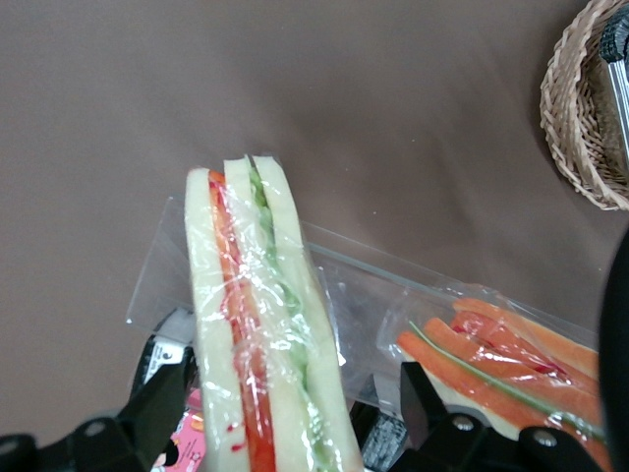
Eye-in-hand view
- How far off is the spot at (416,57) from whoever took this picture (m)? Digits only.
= 0.337
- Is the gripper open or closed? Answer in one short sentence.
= The gripper is open, with its black fingers spread apart.
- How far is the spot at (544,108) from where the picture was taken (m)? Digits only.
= 0.326
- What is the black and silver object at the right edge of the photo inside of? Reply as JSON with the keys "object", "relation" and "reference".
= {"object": "black and silver object", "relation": "in", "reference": "woven basket"}
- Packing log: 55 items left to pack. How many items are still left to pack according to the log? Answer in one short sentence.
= There are 55 items left to pack.
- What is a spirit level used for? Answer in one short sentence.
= A spirit level is used to check whether a surface is perfectly horizontal or vertical.
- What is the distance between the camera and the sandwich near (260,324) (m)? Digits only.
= 0.137
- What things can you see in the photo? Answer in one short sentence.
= I can see two wrapped sandwiches, a clear plastic container, a woven basket, some partly hidden dark and pink items, and black gripper parts on a brown surface.
